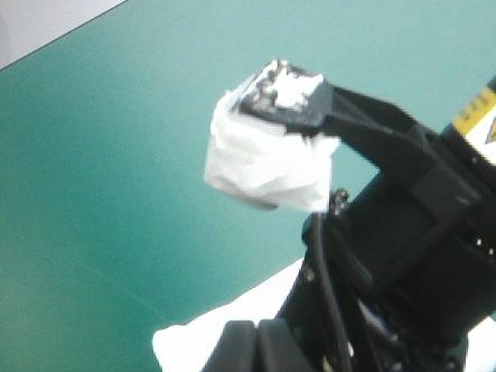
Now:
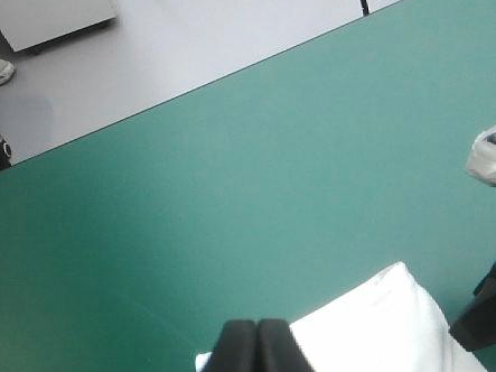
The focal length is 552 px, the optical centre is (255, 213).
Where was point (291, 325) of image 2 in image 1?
[268, 280]
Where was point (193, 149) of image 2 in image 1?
[139, 71]
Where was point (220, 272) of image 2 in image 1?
[181, 222]
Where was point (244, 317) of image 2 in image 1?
[213, 274]
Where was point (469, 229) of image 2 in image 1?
hidden
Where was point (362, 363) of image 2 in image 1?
hidden
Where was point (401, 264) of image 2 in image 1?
hidden
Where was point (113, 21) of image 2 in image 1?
out of view
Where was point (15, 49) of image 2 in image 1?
out of view
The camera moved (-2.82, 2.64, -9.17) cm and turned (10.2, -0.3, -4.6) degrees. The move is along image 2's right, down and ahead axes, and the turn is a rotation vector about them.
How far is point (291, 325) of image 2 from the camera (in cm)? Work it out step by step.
Same point in image 1: (268, 280)
Lens distortion: small
Corrected for the turn = (268, 280) rotated by (-10.2, 0.3, 4.6) degrees = (262, 384)
Shift in y = 384 - 325 = 59 px
Pixels from centre = 384 - 213 = 171 px
Depth = (focal length · move down - pixels from centre · move ahead) / shift = (552 · 2.64 - 171 · (-9.17)) / 59 = (1457.28 - (-1568.07)) / 59 = 3025.35 / 59 = 51.3 cm
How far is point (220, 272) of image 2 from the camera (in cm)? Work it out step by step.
Same point in image 1: (181, 222)
Lens distortion: small
Corrected for the turn = (181, 222) rotated by (-10.2, 0.3, 4.6) degrees = (178, 315)
Shift in y = 315 - 272 = 43 px
Pixels from centre = 315 - 213 = 102 px
Depth = (focal length · move down - pixels from centre · move ahead) / shift = (552 · 2.64 - 102 · (-9.17)) / 43 = (1457.28 - (-935.34)) / 43 = 2392.62 / 43 = 55.6 cm
